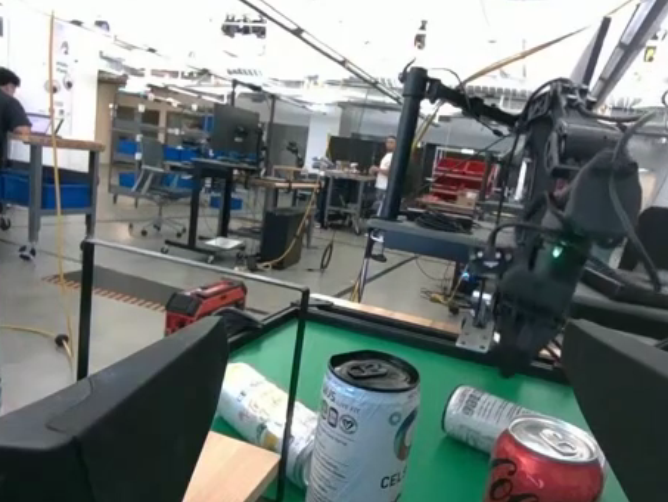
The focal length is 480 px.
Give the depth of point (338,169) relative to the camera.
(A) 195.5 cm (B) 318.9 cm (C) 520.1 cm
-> (C) 520.1 cm
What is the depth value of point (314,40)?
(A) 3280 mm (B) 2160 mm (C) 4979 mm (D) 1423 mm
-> (C) 4979 mm
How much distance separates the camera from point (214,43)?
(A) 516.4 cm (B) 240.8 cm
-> (A) 516.4 cm
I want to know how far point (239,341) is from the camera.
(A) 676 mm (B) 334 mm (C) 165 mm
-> (A) 676 mm
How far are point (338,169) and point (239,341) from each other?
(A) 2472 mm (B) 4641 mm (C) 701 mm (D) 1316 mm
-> (B) 4641 mm
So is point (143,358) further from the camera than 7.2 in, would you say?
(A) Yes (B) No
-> (B) No
